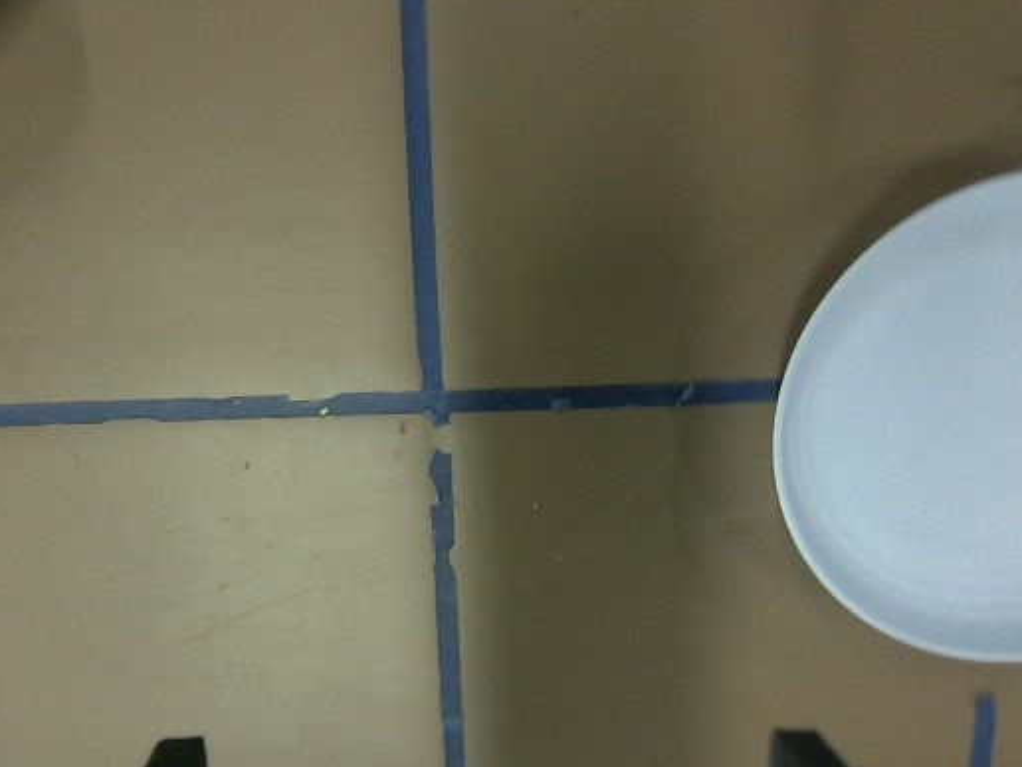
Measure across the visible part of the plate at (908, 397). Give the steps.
Actual span: about 18.3 cm
Edges: (905, 222), (905, 641)
Span in pixels = 641 - 222 = 419 px
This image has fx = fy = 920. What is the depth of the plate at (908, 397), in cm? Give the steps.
Distance from the camera = focal length * actual span / span in pixels = 920 * 18.3 / 419 = 40.2 cm
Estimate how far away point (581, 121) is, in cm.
38.3
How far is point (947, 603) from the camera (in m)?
0.419
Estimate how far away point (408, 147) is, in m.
0.389
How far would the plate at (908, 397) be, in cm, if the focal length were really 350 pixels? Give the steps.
Distance from the camera = focal length * actual span / span in pixels = 350 * 18.3 / 419 = 15.3 cm
